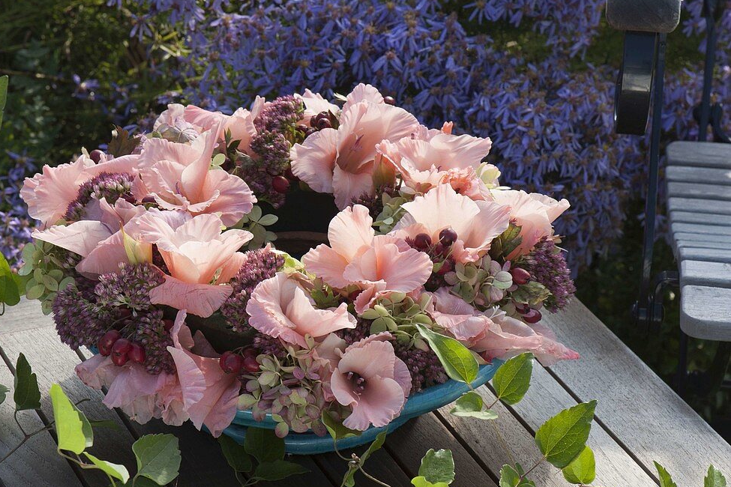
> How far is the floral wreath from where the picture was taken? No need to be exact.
Around 958 mm.
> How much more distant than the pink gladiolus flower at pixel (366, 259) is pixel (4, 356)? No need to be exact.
Around 253 mm.
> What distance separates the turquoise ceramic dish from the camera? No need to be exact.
Around 1066 mm.
